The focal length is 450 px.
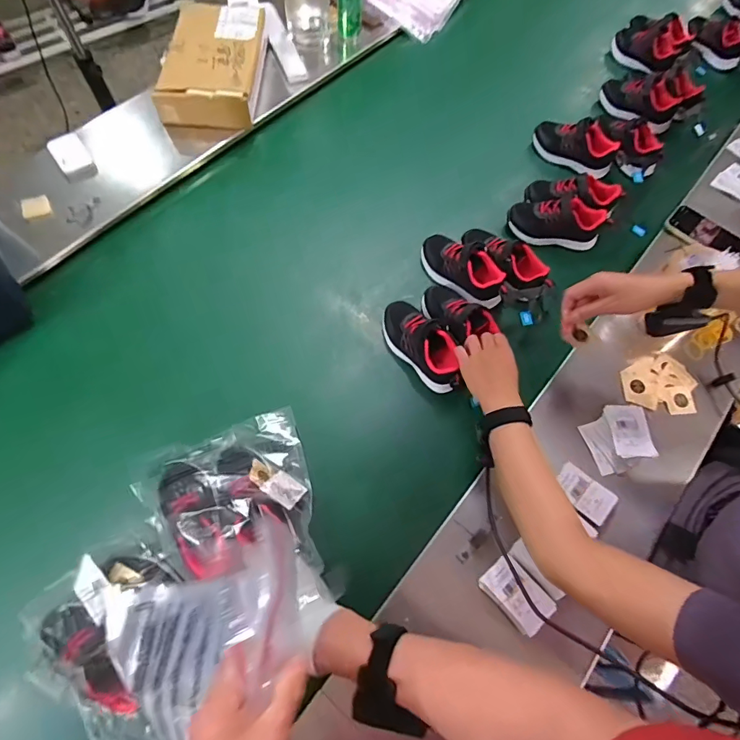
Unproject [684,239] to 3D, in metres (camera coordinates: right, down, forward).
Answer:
(0.581, -0.241, 0.828)

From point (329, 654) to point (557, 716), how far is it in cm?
19.8

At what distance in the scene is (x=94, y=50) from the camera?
1893 mm

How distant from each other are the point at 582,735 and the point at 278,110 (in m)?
1.08

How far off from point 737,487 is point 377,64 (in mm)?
1085

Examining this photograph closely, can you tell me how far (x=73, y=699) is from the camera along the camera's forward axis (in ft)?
1.62

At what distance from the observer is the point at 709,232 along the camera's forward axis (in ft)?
2.75

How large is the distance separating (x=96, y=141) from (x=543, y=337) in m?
0.91

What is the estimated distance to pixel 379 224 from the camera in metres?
1.08

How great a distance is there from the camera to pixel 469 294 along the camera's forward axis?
781mm

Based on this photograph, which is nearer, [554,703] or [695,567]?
[554,703]

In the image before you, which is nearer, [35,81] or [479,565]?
[479,565]

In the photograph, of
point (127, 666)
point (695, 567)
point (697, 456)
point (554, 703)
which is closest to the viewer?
point (554, 703)

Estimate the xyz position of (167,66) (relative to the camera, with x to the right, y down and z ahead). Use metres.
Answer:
(-0.395, -0.594, 0.877)

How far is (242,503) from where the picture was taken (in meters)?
0.56

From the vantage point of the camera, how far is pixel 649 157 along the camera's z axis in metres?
0.91

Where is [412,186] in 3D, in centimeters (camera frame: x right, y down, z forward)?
(9.8, -42.3, 103.5)

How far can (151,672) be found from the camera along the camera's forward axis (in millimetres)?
454

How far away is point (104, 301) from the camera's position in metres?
0.88

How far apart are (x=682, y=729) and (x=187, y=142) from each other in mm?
1077

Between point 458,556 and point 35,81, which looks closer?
point 458,556

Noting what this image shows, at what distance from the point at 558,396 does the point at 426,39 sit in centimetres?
90.7

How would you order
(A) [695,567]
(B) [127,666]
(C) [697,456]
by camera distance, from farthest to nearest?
(C) [697,456] > (A) [695,567] > (B) [127,666]
